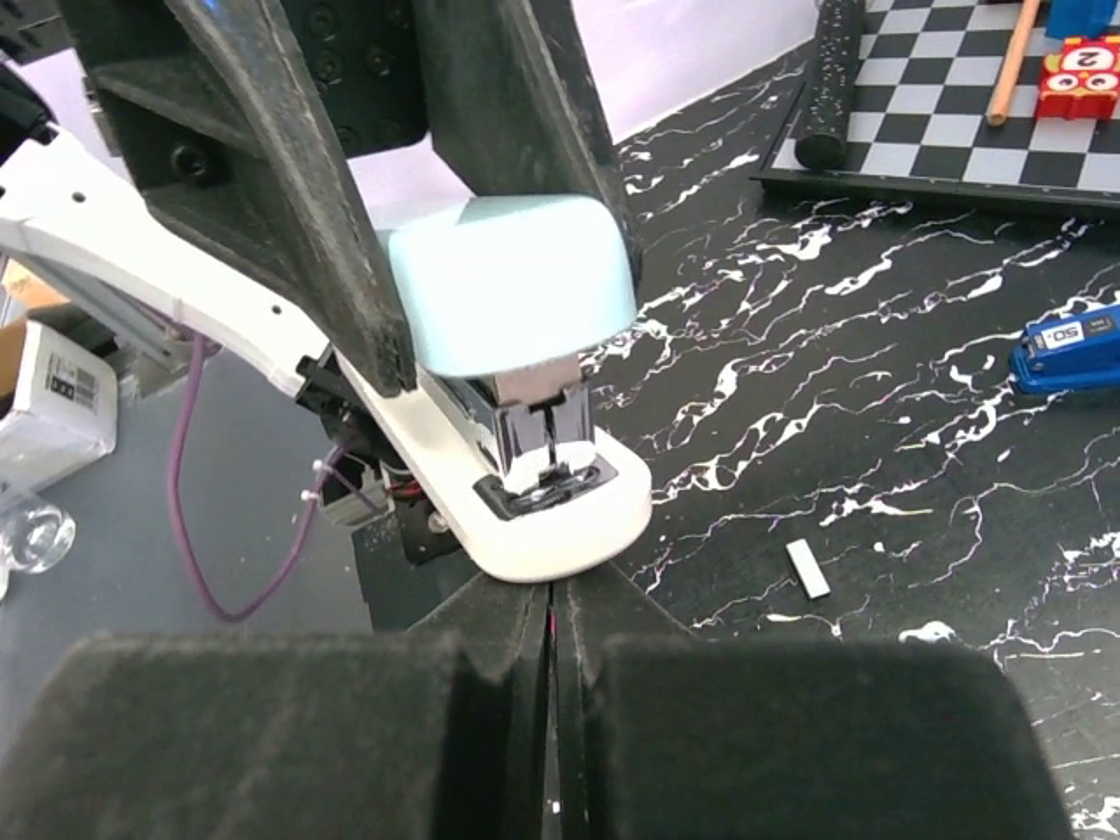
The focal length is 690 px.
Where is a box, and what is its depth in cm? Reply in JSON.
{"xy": [56, 385], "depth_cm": 67.8}
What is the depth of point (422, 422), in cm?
12.8
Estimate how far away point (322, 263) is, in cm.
8.7
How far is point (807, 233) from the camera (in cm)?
55.2
